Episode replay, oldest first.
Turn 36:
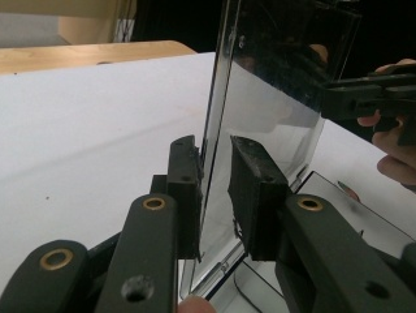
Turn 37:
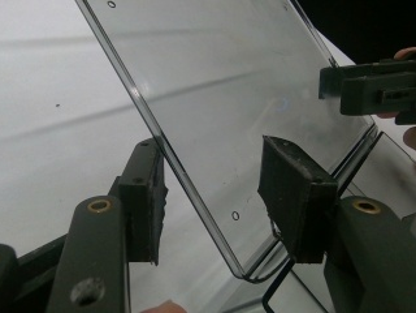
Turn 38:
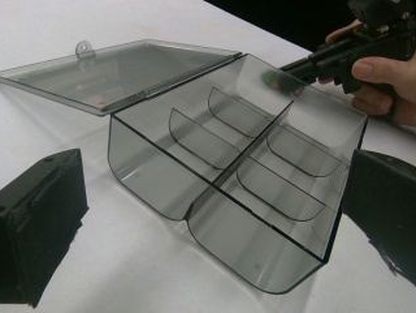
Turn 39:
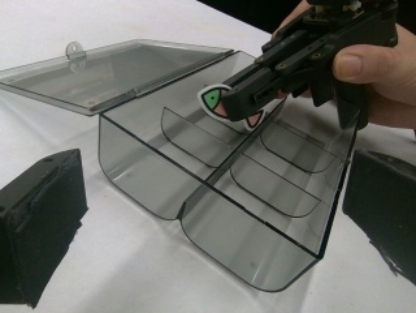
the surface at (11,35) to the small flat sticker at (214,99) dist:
22 centimetres
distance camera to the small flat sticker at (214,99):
20 centimetres
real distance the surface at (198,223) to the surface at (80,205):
7 centimetres
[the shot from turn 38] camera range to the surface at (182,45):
35 centimetres
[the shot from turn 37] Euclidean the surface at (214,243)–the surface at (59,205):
7 centimetres
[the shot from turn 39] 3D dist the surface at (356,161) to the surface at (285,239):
4 centimetres
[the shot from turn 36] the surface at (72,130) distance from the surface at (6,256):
13 centimetres
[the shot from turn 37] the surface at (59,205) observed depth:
11 centimetres
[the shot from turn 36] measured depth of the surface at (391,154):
28 centimetres
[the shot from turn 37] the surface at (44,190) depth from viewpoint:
12 centimetres
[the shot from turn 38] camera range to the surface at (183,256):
15 centimetres
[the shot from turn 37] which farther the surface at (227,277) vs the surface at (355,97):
The surface at (355,97)
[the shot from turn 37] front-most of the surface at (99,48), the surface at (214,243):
The surface at (214,243)
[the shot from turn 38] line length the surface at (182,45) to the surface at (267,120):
15 centimetres
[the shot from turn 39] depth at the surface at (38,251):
6 centimetres
